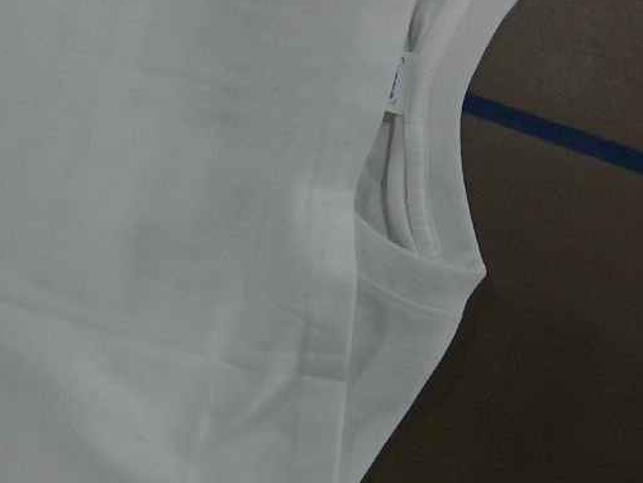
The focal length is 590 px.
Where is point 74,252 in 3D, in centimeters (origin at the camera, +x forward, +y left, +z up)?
(27.2, 11.7, -0.5)

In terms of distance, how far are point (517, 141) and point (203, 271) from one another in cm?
15.8

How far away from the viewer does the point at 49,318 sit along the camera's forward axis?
0.270 meters

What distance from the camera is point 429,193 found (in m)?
0.272

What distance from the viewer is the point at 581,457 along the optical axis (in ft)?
0.854

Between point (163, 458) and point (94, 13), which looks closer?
point (163, 458)

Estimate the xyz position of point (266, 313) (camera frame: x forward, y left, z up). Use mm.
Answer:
(267, 25, -33)

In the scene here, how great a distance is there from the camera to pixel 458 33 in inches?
10.97

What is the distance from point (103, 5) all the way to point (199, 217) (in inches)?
4.68

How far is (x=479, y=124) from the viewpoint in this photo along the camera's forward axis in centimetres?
27.7

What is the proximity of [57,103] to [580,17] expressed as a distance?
0.836 feet

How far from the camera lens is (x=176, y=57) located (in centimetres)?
28.3

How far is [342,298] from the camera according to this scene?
10.51 inches

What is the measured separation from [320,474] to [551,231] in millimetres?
151

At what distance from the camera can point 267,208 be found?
273mm

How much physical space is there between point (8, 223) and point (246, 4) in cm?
15.6

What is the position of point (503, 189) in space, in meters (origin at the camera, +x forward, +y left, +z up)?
(0.273, -0.084, 0.024)

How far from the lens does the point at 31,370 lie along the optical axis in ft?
0.878

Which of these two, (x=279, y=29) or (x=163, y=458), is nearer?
(x=163, y=458)

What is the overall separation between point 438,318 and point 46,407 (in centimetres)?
18.4
